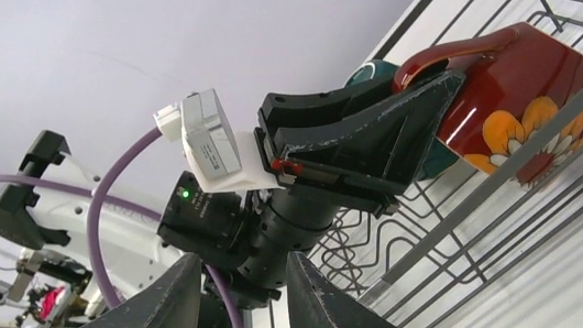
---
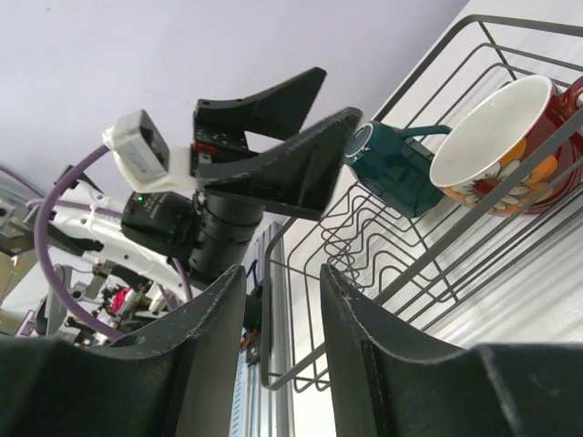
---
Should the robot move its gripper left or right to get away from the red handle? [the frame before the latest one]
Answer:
left
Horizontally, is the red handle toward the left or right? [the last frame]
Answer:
right
